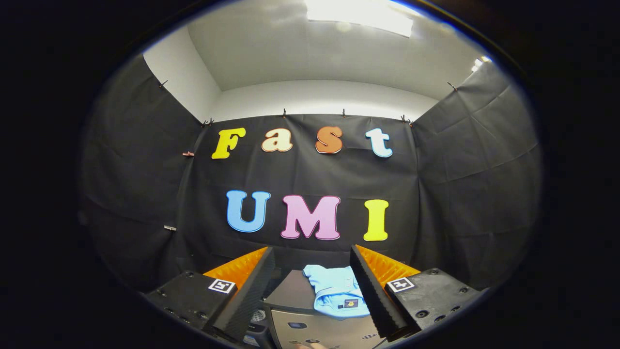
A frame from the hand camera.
Input: what is distance of the light-blue garment near x=336, y=291 to the camera
Output: about 319mm
Input: Please give distance of the washer near x=290, y=296 from the light-blue garment near x=336, y=291.
Output: about 126mm
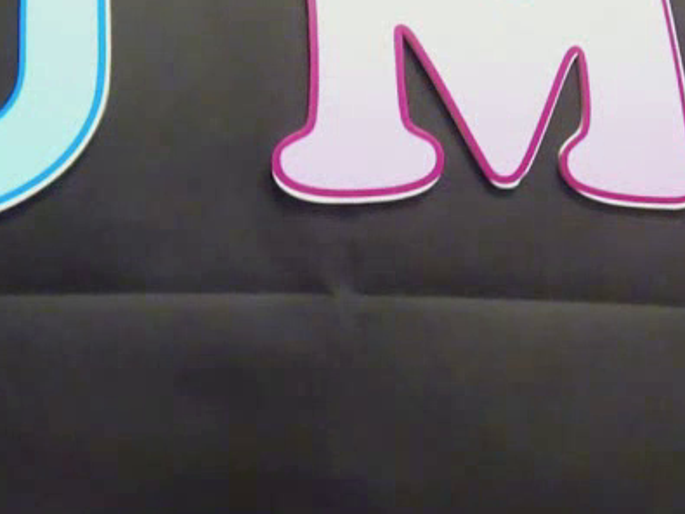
Input: what is distance of pixel x=389, y=98 to the camera
Output: about 386mm
Input: Please give distance of pixel x=255, y=280 from pixel x=389, y=98.
Output: about 175mm
